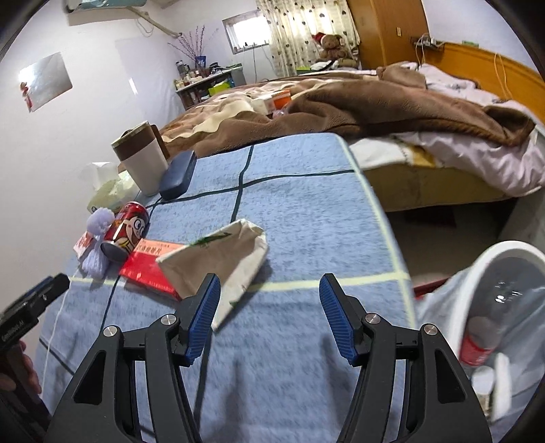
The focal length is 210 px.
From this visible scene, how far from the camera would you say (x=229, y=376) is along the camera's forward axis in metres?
0.12

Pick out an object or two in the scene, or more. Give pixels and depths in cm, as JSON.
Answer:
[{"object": "can", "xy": [128, 228], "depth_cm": 24.1}, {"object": "paper bag", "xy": [221, 259], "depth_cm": 17.0}, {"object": "red box", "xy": [146, 264], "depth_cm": 20.4}]

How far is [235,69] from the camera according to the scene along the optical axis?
1.82 m

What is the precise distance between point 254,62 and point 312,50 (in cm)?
69.0

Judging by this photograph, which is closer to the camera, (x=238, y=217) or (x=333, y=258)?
(x=333, y=258)

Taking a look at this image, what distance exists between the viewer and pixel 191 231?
251 mm

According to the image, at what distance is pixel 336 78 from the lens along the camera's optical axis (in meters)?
1.09

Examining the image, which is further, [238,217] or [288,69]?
[288,69]

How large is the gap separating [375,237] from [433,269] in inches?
24.82

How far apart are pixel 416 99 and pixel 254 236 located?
565 millimetres

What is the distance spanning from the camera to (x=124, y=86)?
1.15 meters

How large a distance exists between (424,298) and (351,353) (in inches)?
7.63

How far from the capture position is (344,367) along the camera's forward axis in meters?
0.11

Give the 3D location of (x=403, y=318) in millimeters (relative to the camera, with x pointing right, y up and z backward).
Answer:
(98, -66, -117)

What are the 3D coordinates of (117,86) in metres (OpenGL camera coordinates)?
(-1.216, 1.142, -1.072)

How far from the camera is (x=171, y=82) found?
1732mm

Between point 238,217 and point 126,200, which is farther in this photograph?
point 126,200

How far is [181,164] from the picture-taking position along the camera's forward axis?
36.3cm
